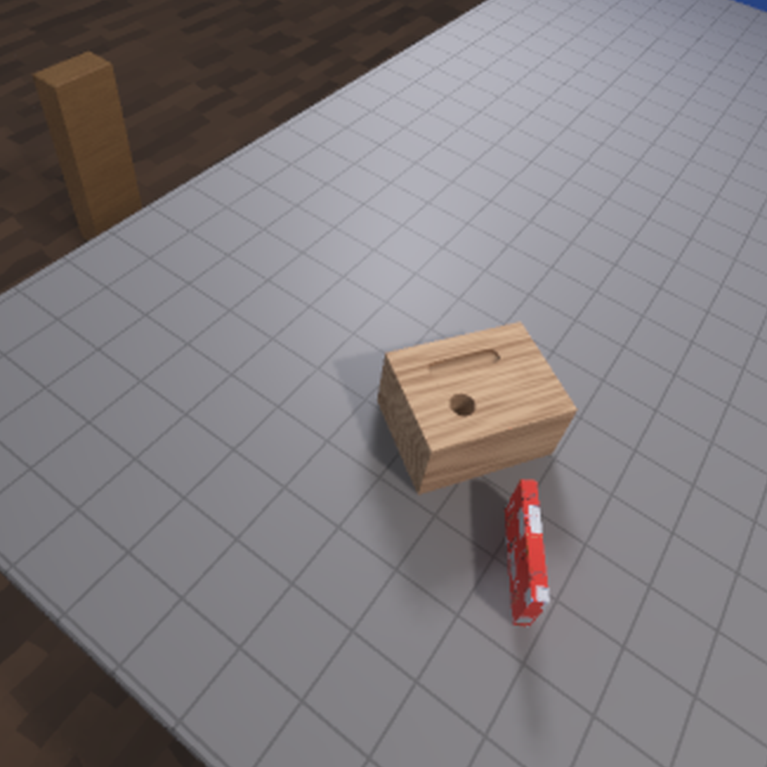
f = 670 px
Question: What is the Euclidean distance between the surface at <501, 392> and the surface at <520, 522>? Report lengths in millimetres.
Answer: 97

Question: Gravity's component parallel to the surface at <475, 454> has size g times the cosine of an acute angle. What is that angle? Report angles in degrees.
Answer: 0

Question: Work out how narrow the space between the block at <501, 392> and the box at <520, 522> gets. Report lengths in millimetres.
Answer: 32

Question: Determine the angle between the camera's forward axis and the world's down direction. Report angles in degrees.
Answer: 36

